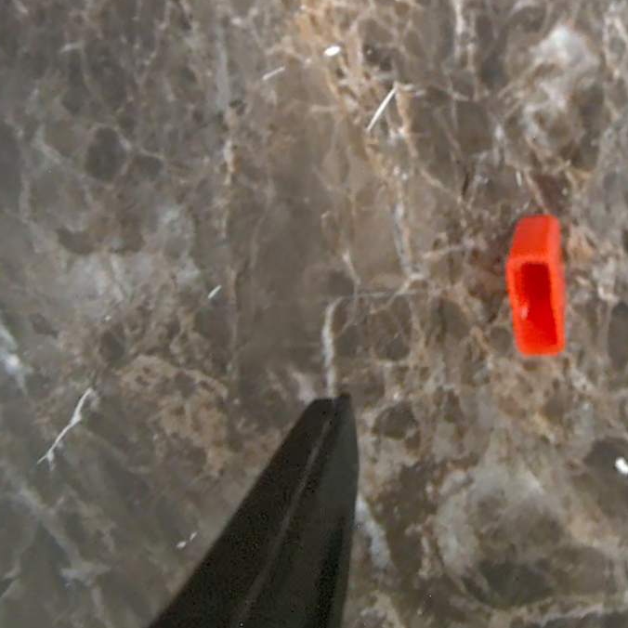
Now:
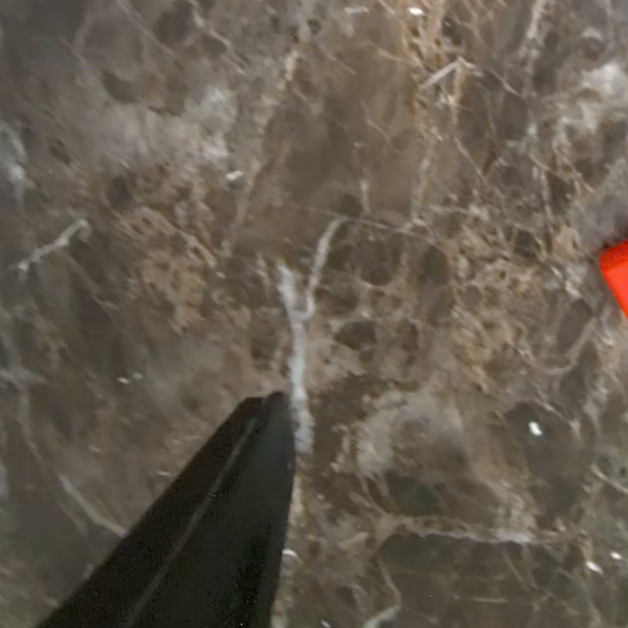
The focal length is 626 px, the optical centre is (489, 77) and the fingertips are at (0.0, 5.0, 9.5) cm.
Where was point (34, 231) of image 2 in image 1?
[48, 416]
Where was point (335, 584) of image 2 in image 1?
out of view
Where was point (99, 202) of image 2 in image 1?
[97, 365]
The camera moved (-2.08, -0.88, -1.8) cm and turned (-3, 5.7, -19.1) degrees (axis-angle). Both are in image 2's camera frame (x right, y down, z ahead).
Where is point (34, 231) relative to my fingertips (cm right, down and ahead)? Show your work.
Match in image 1: (48, 416)
Lens distortion: small
Without the rotation = (48, 416) rotated by (3, -5.7, 19.1) degrees = (-131, 221)
Disparity in x = -131 - 34 = -165 px
Pixels from centre = -131 - 489 = -620 px
Depth = (focal length * move right - pixels from centre * move ahead) / disparity = (626 * (-2.08) - (-620) * (-1.8)) / (-165) = (-1302.08 - 1116) / (-165) = -2418.08 / (-165) = 14.7 cm
Right of the camera ~ -10.7 cm
Down from the camera ~ 3.4 cm
Offset = (right, down, depth) - fingertips = (-10.7, 3.4, 14.7) - (0.0, 5.0, 9.5) = (-10.7, -1.6, 5.2) cm
Between the fingers? no
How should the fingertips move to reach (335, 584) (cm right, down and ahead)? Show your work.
Match in image 1: out of view, so can't triangulate
Estimated depth ~ 16.6 cm
Right of the camera ~ -4.1 cm
Down from the camera ~ 12.6 cm
Offset = (right, down, depth) - fingertips = (-4.1, 12.6, 16.6) - (0.0, 5.0, 9.5) = (-4.1, 7.6, 7.1) cm
Between the fingers? no
